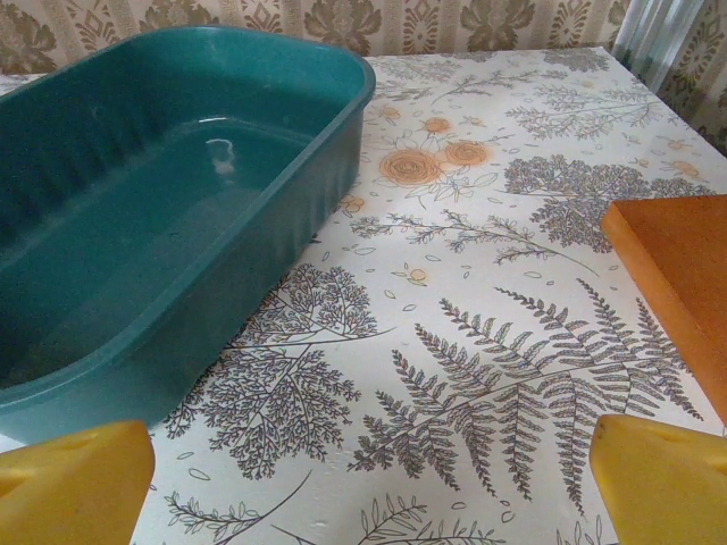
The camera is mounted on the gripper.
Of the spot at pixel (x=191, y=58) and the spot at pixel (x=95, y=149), the spot at pixel (x=191, y=58) is higher.
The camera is 17.2 centimeters above the table.
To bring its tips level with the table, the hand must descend 7.8 centimeters.
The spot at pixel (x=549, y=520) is 0.0 centimeters above the table.
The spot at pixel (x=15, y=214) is 2.2 centimeters above the table.
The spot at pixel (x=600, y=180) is 0.0 centimeters above the table.
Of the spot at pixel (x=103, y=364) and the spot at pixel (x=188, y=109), the spot at pixel (x=103, y=364) is higher.
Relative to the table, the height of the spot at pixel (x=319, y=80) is 4.8 centimeters.
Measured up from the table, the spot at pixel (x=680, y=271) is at 1.7 centimeters.
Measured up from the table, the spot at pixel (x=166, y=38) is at 6.3 centimeters.
